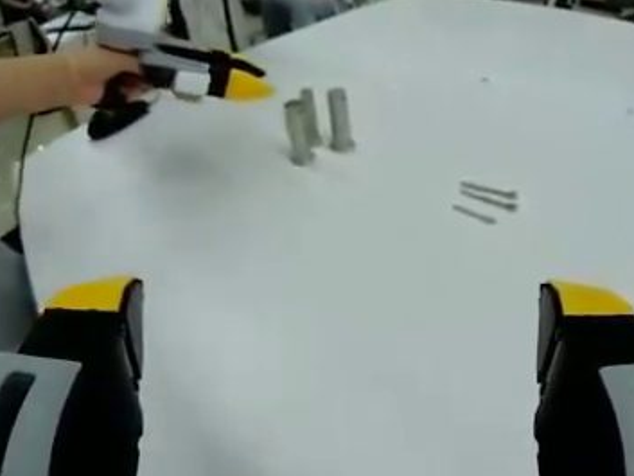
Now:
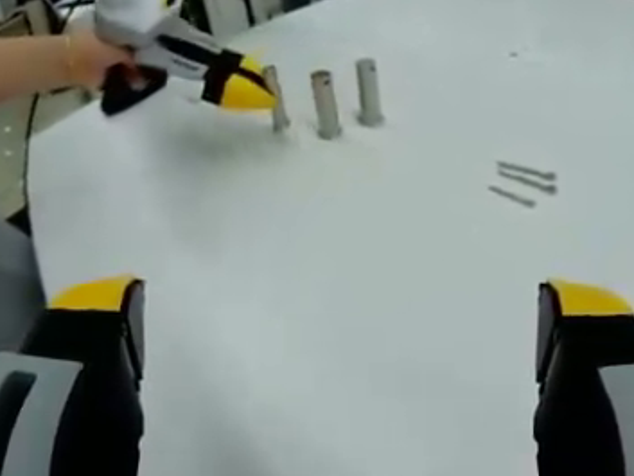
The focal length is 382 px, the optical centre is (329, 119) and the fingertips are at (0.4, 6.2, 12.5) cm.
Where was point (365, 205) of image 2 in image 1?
[336, 225]
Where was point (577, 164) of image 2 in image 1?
[544, 180]
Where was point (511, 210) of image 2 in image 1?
[474, 228]
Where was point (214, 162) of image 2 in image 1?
[198, 184]
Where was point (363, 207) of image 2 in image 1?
[334, 227]
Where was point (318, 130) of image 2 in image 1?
[291, 157]
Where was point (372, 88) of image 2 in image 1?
[343, 116]
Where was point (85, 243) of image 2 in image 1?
[78, 257]
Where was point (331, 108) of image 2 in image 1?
[303, 136]
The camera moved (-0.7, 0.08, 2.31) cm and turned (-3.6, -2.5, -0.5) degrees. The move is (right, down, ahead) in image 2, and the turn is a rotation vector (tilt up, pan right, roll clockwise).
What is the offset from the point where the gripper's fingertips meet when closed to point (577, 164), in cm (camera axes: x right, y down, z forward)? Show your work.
Same point in image 1: (544, 180)
Lens distortion: too large to triangulate
Depth ≈ 27.9 cm
Right of the camera ≈ 21.5 cm
Down from the camera ≈ 3.9 cm
Offset = (right, down, depth) - fingertips = (21.5, 3.9, 27.9) - (0.4, 6.2, 12.5) = (21.1, -2.3, 15.4) cm
Would closing now pinch that exact spot? no
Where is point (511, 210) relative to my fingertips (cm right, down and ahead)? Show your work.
Same point in image 1: (474, 228)
Lens distortion: too large to triangulate
Depth ≈ 25.3 cm
Right of the camera ≈ 13.4 cm
Down from the camera ≈ 6.7 cm
Offset = (right, down, depth) - fingertips = (13.4, 6.7, 25.3) - (0.4, 6.2, 12.5) = (13.0, 0.5, 12.8) cm
Would closing now pinch that exact spot? no
